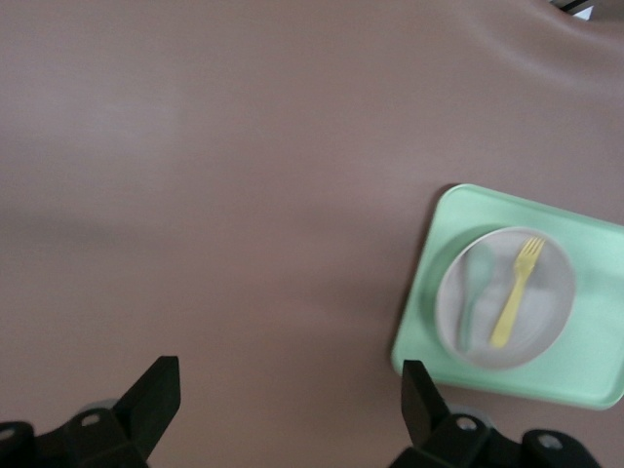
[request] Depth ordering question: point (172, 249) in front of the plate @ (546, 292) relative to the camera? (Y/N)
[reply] Y
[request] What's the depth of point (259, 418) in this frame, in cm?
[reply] 49.9
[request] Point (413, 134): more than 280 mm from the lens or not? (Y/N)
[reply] Y
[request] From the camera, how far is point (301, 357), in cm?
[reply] 49.2
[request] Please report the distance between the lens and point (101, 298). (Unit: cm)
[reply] 44.3
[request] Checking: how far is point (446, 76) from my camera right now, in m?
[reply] 0.455
